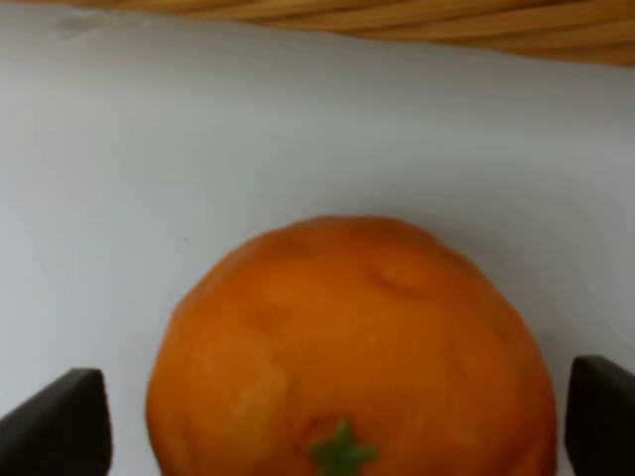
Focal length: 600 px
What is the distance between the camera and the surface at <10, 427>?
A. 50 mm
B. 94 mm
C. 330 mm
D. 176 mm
B
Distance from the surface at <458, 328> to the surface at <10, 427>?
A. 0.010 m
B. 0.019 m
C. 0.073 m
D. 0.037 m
C
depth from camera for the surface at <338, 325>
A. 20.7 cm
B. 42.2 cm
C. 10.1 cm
C
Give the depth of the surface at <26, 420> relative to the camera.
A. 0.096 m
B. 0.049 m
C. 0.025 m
A
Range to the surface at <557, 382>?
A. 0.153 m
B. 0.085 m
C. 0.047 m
A
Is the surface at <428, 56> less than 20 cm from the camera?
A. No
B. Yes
B
